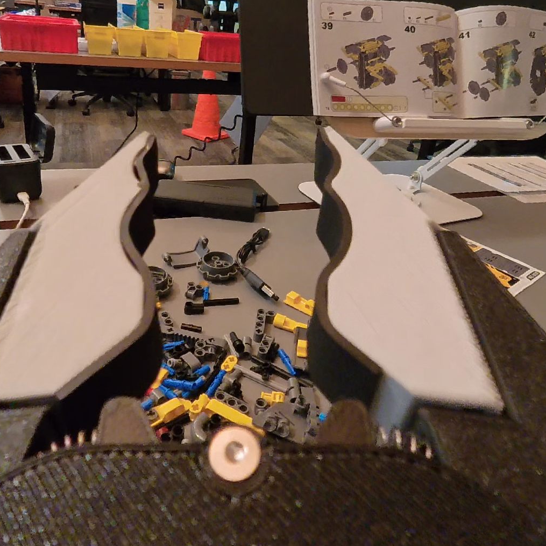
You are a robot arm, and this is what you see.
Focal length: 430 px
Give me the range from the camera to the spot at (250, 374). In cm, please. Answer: Roughly 31.6 centimetres.
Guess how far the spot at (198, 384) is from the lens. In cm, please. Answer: It's 29.6 centimetres away.
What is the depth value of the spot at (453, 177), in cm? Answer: The depth is 76.8 centimetres.
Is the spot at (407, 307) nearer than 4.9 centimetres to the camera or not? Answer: No.
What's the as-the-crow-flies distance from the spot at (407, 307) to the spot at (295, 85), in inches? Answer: 15.4 inches
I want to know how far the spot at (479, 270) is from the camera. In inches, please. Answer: 3.5 inches or so.
